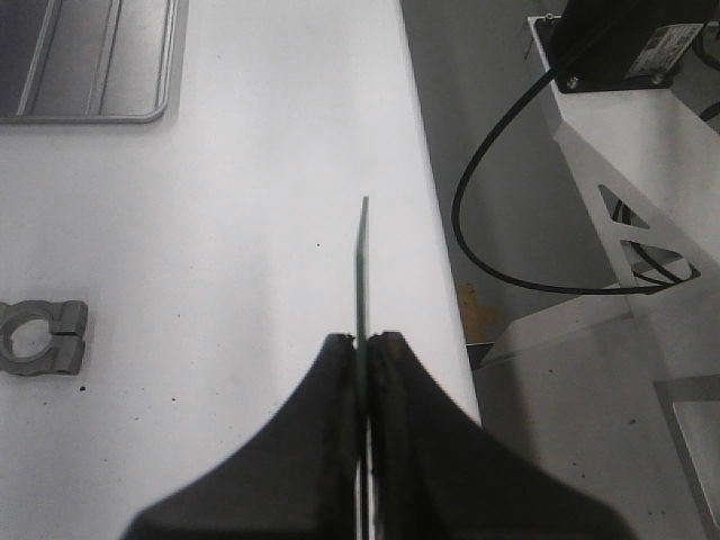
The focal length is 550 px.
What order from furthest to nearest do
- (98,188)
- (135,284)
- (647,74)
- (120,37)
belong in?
(120,37), (647,74), (98,188), (135,284)

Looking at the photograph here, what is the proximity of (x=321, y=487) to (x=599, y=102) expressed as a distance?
0.39 meters

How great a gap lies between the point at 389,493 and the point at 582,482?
641 millimetres

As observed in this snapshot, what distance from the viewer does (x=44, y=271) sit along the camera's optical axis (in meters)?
0.33

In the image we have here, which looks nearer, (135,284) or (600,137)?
(135,284)

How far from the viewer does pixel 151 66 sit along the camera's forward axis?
1.353ft

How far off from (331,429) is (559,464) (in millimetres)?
671

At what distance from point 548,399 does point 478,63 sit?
107.1cm

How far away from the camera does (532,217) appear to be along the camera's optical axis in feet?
4.16

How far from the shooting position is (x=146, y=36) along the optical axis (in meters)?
0.43

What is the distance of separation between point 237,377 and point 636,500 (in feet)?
1.53

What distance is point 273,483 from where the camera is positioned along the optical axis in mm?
62

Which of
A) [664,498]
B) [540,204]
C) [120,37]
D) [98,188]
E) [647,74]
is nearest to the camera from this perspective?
[98,188]

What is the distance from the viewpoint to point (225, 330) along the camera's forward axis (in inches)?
12.62

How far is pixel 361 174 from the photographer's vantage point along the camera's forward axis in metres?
0.38

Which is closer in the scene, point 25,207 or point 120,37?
point 25,207

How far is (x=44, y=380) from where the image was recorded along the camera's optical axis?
11.75 inches

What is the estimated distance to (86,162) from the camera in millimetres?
370

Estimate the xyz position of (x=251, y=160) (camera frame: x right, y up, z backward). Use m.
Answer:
(-0.076, 0.059, -0.382)

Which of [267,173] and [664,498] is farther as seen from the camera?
[664,498]

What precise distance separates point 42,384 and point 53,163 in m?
0.15

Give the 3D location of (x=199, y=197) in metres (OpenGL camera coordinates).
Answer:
(-0.106, 0.031, -0.364)

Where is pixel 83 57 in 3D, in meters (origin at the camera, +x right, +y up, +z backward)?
(-0.205, 0.138, -0.412)
